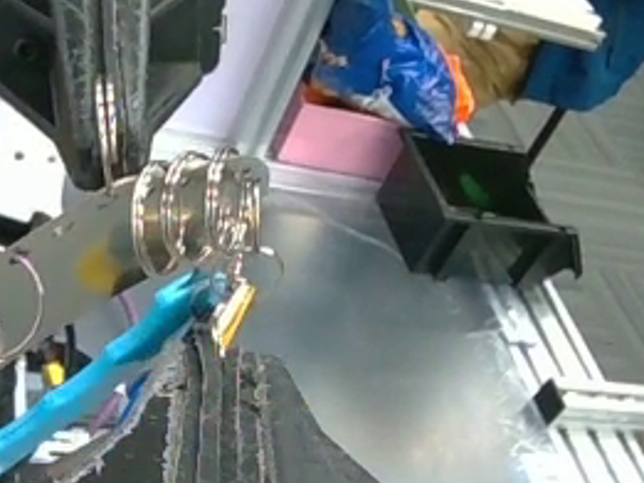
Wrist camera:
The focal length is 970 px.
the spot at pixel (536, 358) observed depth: 85.2 cm.
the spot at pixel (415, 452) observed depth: 71.1 cm.
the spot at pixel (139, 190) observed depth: 17.0 cm.
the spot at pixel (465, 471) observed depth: 71.7 cm.
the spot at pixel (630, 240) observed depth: 289.4 cm.
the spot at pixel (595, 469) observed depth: 77.5 cm.
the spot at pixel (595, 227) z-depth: 286.2 cm.
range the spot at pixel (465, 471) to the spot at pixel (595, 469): 12.5 cm.
